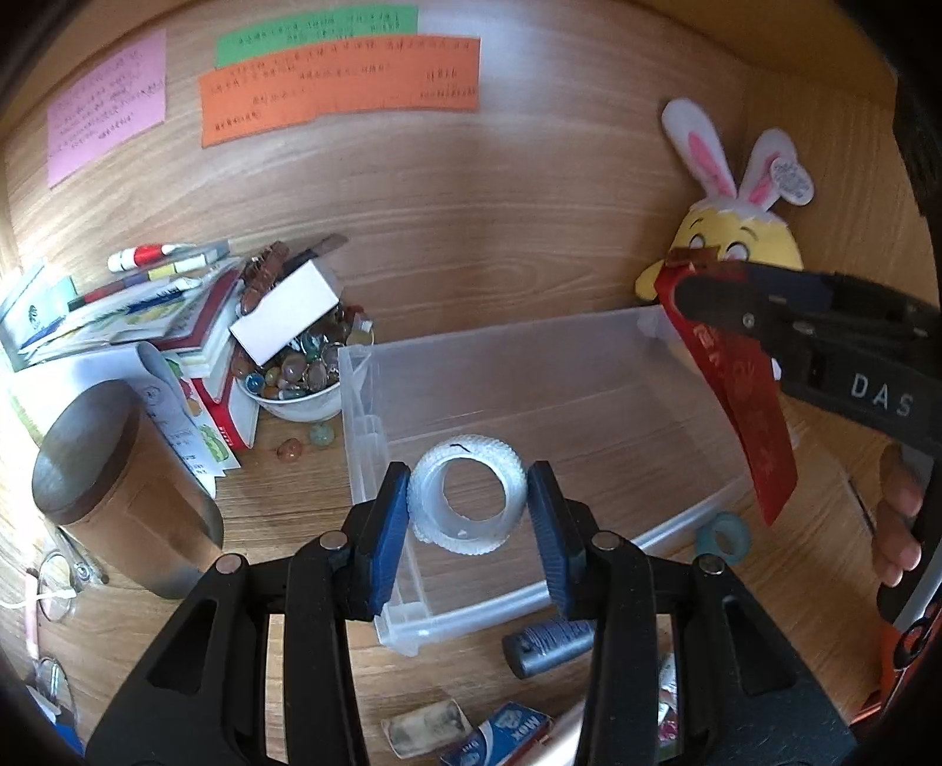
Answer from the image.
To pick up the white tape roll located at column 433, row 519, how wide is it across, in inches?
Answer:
Roughly 1.4 in.
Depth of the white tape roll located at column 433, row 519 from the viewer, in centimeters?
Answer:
Maybe 10.9 cm.
